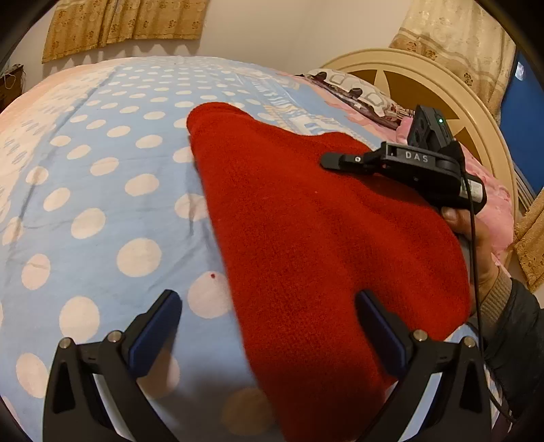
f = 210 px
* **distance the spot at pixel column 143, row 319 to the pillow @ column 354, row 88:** 114.7cm
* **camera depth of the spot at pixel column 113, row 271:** 10.2cm
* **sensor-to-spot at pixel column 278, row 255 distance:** 10.1cm
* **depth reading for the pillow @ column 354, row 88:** 78.5cm
